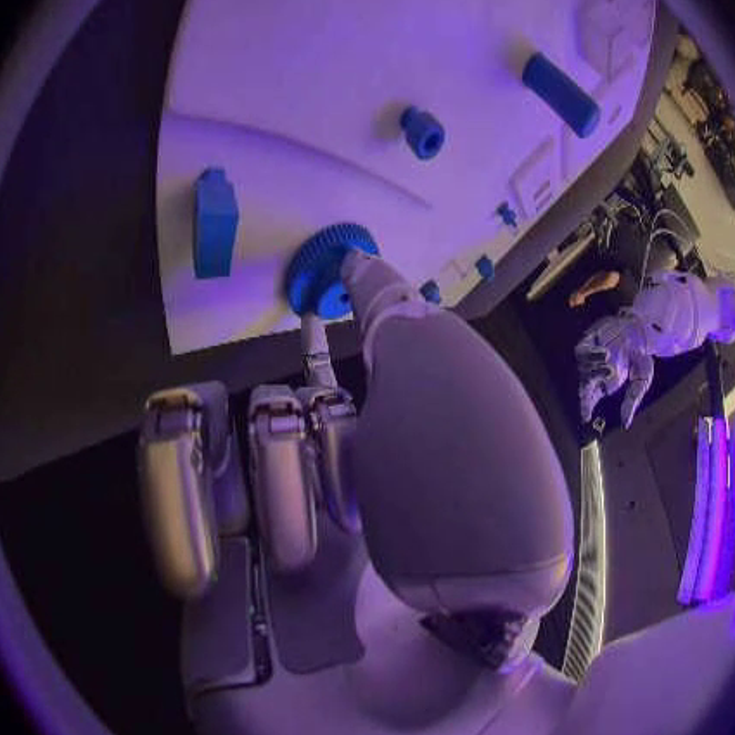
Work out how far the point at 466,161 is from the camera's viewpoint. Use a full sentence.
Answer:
From the viewpoint of this photo, the point at 466,161 is 10.8 cm away.
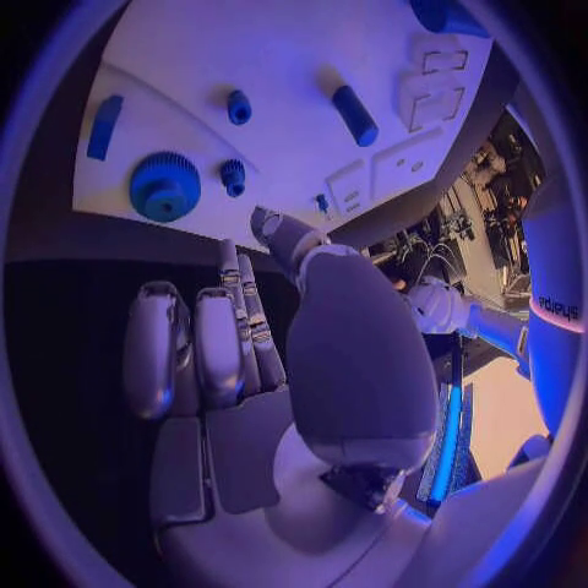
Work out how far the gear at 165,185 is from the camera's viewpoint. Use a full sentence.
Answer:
From the viewpoint of this photo, the gear at 165,185 is 9.0 cm away.
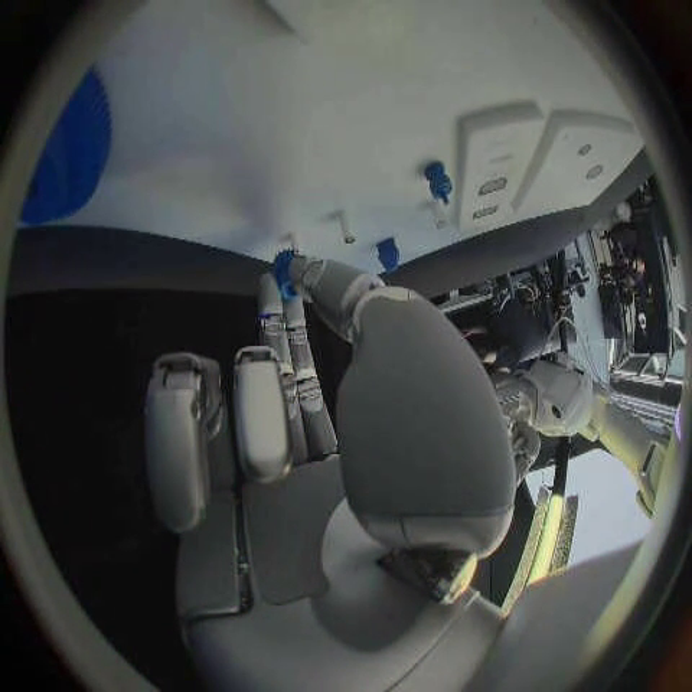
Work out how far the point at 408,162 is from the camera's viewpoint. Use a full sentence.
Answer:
From the viewpoint of this photo, the point at 408,162 is 9.0 cm away.
